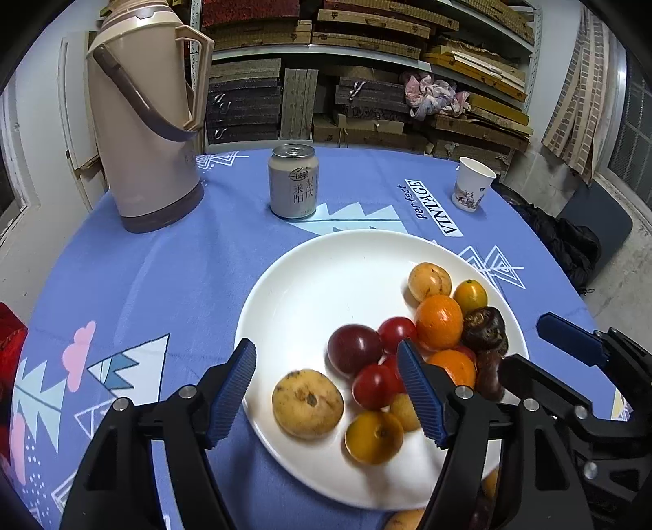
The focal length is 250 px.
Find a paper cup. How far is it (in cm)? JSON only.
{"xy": [476, 177], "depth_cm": 34.1}
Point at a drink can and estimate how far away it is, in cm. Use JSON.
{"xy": [293, 164], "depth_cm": 27.3}
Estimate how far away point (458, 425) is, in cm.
6.1
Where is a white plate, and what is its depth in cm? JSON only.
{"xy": [349, 277], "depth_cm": 25.2}
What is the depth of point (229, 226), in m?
0.310
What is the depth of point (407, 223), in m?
0.346
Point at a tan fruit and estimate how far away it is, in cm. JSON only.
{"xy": [306, 403], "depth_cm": 13.4}
